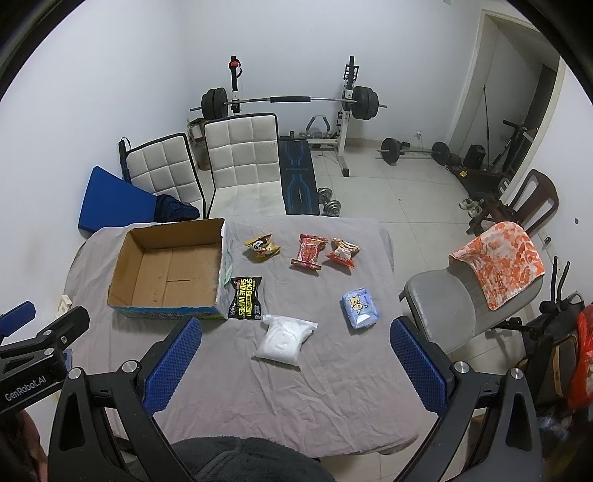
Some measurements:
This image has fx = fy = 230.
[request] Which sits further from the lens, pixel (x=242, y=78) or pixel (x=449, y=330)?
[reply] pixel (x=242, y=78)
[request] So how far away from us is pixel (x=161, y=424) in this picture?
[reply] 0.36 metres
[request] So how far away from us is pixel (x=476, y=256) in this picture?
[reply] 0.81 metres
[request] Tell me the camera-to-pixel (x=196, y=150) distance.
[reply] 1.95 metres
